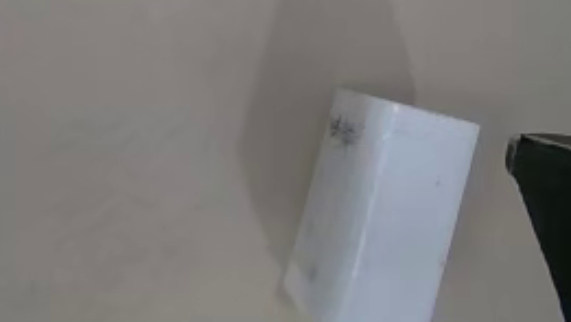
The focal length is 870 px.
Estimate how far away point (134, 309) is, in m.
0.203
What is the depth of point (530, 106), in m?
0.209
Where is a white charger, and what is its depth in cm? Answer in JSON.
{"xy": [368, 261], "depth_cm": 17.6}
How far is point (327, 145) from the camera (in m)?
0.199
